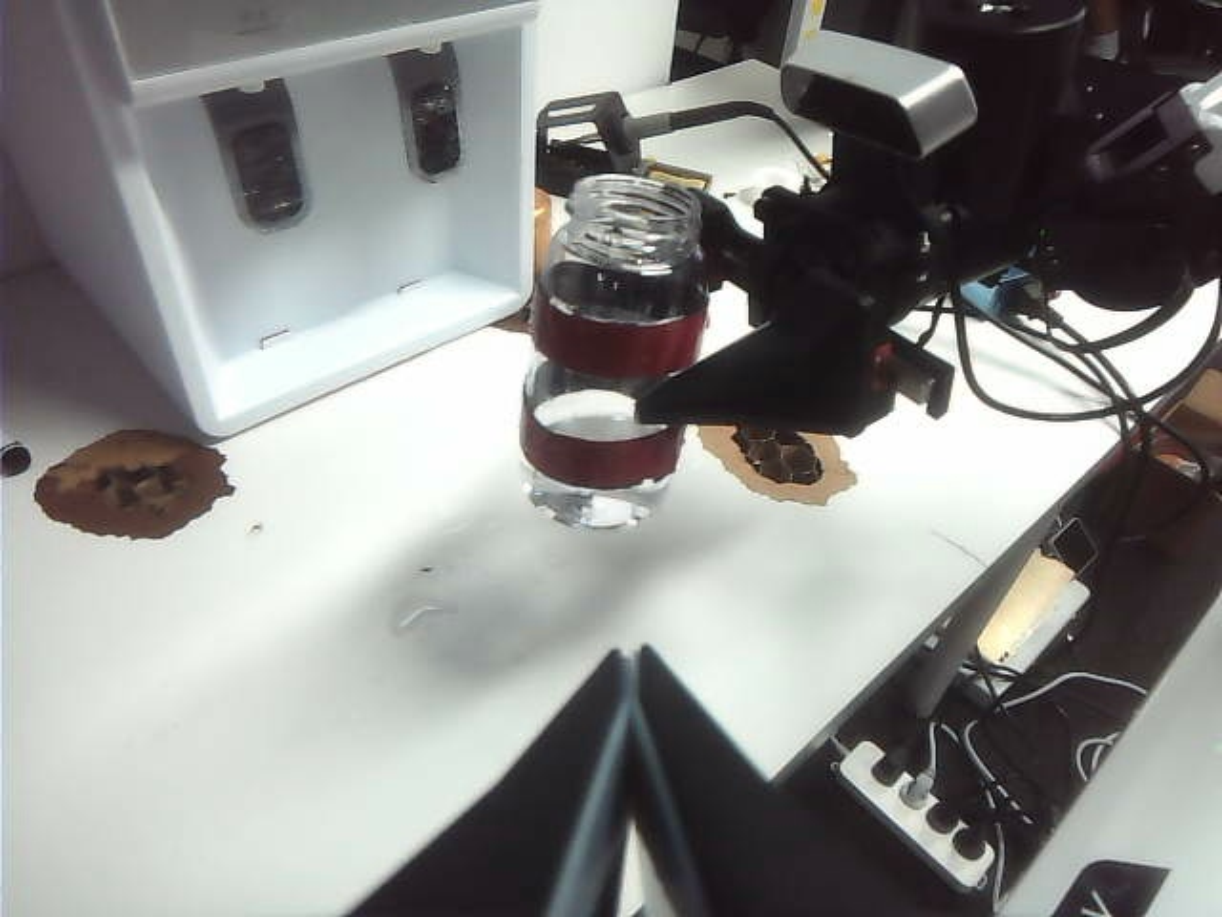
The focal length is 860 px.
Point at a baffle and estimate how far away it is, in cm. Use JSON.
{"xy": [434, 119], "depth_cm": 50.6}
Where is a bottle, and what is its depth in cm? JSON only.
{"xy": [608, 352], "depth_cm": 28.5}
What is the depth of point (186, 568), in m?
0.479
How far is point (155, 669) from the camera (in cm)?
43.7
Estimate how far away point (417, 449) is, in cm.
55.2
